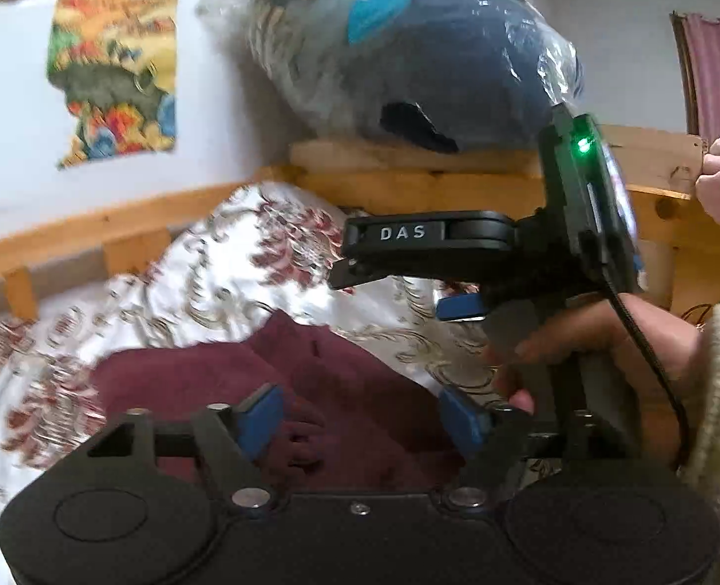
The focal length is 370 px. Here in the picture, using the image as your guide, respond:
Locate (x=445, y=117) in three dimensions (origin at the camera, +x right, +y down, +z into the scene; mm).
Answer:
(93, -192, 367)

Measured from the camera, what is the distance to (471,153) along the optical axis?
0.425 metres

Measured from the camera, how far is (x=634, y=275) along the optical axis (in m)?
0.130

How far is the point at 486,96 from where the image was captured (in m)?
0.322

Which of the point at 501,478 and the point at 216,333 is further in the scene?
the point at 216,333

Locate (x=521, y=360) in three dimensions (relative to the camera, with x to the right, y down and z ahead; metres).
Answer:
(0.079, 0.033, 0.167)

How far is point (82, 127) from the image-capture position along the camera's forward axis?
1.539 ft

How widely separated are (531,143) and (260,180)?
20.91 inches

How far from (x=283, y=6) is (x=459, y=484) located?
665 millimetres

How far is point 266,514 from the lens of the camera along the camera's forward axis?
5.4 cm

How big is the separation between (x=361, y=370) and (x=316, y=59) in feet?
1.468

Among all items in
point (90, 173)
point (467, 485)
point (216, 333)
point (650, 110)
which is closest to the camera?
point (467, 485)

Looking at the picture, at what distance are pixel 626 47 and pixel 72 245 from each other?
9.212 feet

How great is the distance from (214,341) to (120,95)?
1.672 feet

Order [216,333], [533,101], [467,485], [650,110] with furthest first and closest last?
[650,110], [216,333], [533,101], [467,485]

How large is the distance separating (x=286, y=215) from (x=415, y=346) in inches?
10.94

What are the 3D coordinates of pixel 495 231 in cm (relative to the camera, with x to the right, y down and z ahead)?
(6.1, -2.8, 15.8)

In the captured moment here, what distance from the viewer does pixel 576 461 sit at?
0.063 metres

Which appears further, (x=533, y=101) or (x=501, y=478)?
(x=533, y=101)

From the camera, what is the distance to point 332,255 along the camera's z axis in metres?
0.501

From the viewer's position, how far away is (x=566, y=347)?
14.6 cm

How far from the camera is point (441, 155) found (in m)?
0.464

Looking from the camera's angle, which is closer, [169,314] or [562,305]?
[562,305]
